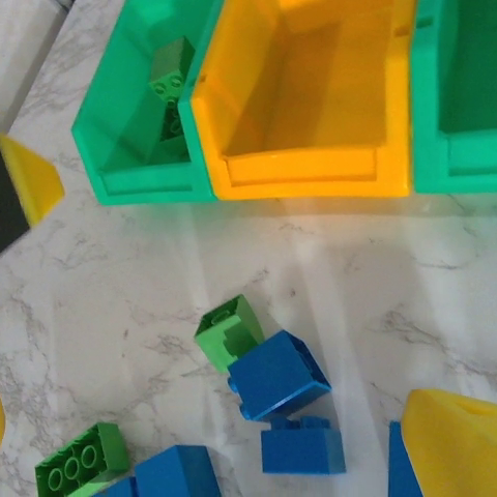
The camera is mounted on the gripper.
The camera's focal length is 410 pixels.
Query: With a dark bar growing down from the image's top, would the green lego at pixel (229, 330) stay uncovered longer than the green brick at pixel (172, 59)?
Result: yes
Query: To drag the green brick at pixel (172, 59) away from the blue brick at pixel (278, 378), should I pull it leftward in the picture?
Result: yes
Query: Shove the blue brick at pixel (278, 378) away from the green brick at pixel (172, 59): does it go left or right in this picture?
Result: right
